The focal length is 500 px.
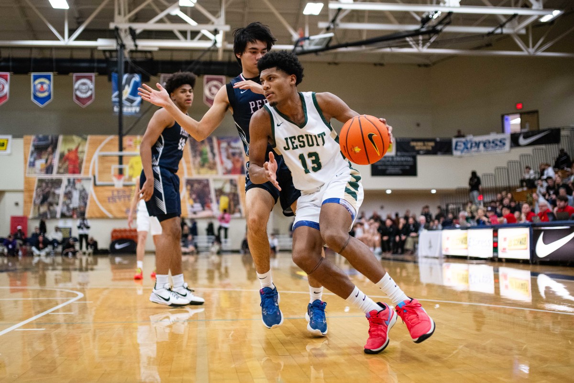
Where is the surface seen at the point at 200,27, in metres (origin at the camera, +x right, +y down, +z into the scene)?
(-2.91, -5.51, 16.61)

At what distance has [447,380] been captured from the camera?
2.09 meters

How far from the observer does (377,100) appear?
2684 cm

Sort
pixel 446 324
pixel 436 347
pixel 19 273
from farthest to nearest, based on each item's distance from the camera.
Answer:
1. pixel 19 273
2. pixel 446 324
3. pixel 436 347

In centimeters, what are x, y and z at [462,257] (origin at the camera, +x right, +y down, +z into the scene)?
(469, 177, 1325)

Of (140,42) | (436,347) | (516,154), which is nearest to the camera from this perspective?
(436,347)

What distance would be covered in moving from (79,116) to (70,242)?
7.35 metres

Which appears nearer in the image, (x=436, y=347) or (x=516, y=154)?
(x=436, y=347)

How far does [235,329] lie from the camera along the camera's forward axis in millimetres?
3418

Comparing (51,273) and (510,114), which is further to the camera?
(510,114)

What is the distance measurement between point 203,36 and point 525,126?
50.8 feet

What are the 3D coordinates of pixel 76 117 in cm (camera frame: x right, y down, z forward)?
(-1042, -365, 2450)

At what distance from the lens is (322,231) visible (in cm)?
287

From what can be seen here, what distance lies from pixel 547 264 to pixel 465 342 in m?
8.16

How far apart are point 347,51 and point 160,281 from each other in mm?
16484

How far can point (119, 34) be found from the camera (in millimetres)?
17641

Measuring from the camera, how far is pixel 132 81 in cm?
1875

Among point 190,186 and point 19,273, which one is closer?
point 19,273

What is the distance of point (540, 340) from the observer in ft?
9.19

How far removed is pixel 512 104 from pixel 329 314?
22820mm

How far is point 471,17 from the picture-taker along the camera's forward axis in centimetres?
2147

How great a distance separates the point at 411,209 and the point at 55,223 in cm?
1772

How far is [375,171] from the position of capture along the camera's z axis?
23109 millimetres
